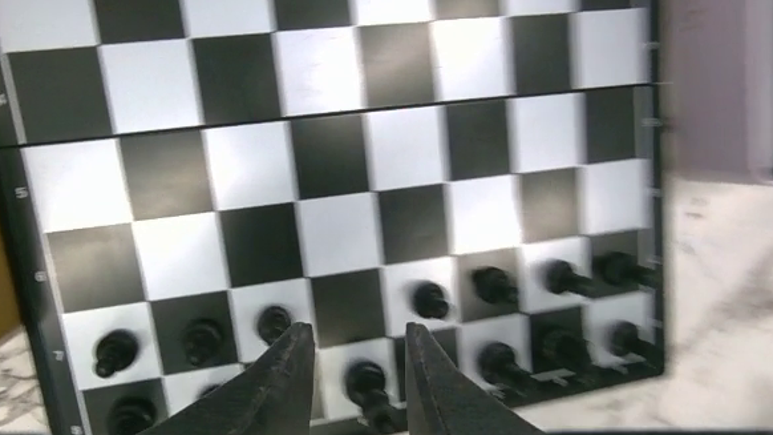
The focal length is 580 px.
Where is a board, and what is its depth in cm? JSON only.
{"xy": [312, 123], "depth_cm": 22.7}
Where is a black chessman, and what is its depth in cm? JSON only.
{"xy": [363, 381], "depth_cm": 24.4}
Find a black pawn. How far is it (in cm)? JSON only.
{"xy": [117, 347], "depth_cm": 22.0}
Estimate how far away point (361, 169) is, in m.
0.234
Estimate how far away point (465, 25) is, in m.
0.233
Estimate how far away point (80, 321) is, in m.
0.222
